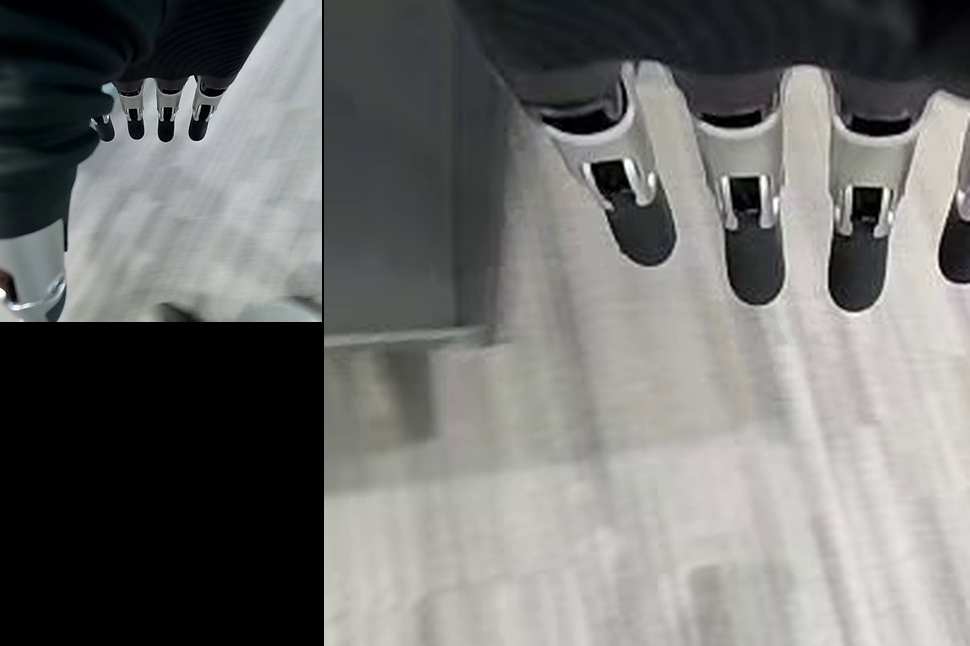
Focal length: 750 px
What's the range from the camera to the point at (819, 380)?
A: 40 cm
B: 76 cm
B
Kindly provide the distance between the point at (543, 371) and the point at (766, 551).
A: 25 cm
B: 47 cm
C: 88 cm
A
What distance is there between the point at (819, 380) and the point at (757, 203)?
A: 112 cm
B: 19 cm
C: 34 cm
D: 62 cm
D
What distance separates the point at (748, 353) from the camera?
A: 75 cm
B: 154 cm
A
Which of these two is further from the camera: the point at (766, 551), the point at (536, 51)?
A: the point at (766, 551)
B: the point at (536, 51)
A
Camera-to-point at (481, 563) range?
A: 85 cm
B: 42 cm
C: 60 cm
C
How far away from the viewer does the point at (757, 203) sit?
A: 23 cm
B: 16 cm
B
